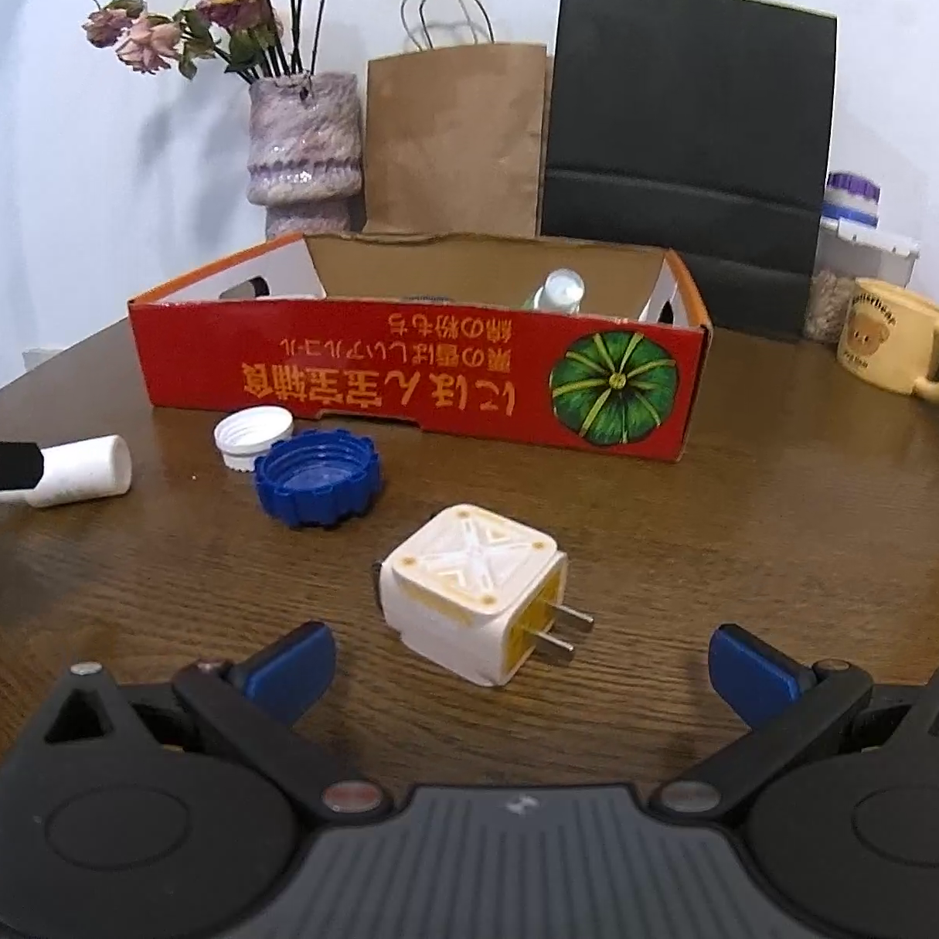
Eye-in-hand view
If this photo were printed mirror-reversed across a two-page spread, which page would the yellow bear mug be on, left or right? left
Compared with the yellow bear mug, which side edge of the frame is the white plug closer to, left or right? left
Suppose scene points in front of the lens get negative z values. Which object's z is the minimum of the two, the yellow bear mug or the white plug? the yellow bear mug
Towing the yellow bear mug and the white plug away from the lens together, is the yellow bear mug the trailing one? no
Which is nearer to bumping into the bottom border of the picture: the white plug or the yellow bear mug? the white plug
